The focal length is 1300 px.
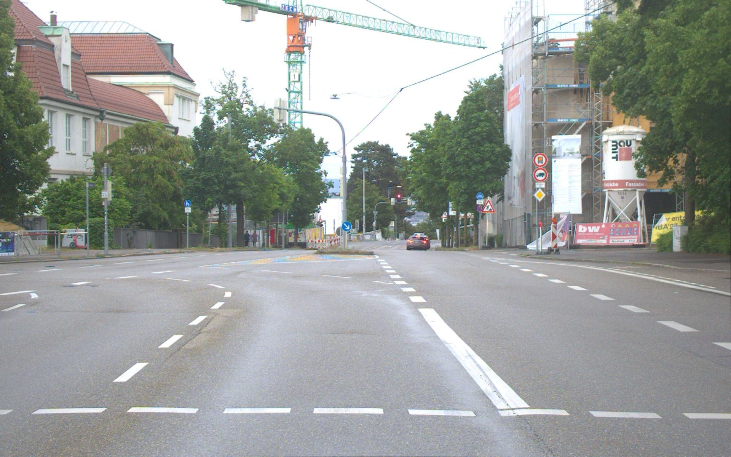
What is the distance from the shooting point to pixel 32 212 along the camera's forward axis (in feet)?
212

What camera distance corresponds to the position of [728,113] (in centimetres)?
3962

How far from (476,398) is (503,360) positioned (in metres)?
2.72

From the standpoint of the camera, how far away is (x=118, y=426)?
925 centimetres

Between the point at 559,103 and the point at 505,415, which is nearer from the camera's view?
the point at 505,415

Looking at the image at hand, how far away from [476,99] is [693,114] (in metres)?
38.7

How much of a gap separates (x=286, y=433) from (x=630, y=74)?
40.2m

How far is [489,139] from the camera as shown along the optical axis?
75730 millimetres

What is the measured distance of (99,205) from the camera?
6762 cm

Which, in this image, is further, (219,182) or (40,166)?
(219,182)

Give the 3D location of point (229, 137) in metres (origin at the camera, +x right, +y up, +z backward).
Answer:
(-8.04, 5.15, -78.13)

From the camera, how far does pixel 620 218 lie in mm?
72604

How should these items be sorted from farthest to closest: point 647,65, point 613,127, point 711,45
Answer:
1. point 613,127
2. point 647,65
3. point 711,45

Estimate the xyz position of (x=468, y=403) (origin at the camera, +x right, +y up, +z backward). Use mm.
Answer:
(855, -1449, -10617)

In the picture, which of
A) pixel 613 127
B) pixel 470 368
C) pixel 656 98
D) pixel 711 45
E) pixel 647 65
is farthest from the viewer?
pixel 613 127

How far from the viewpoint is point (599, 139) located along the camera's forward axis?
3001 inches

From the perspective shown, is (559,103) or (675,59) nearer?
(675,59)

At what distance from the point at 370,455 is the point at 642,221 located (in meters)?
64.1

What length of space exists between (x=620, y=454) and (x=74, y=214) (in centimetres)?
6143

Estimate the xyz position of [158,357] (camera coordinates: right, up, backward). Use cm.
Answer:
(-217, -141, -1384)

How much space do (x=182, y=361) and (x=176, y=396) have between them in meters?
2.58

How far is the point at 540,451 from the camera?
8.33 meters

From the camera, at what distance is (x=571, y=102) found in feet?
253
